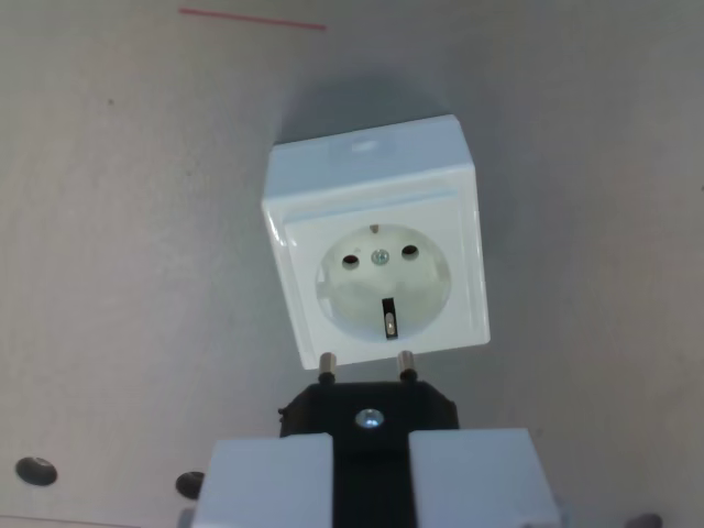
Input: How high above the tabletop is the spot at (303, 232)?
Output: 0.049 metres
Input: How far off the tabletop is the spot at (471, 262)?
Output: 0.047 metres
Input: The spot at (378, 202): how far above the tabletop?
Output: 0.048 metres
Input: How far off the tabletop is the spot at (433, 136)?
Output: 0.018 metres
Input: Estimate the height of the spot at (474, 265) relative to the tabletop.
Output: 0.047 metres
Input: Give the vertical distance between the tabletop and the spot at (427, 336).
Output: 0.049 metres
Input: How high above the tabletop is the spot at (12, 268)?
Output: 0.000 metres
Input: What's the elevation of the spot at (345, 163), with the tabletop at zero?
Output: 0.029 metres
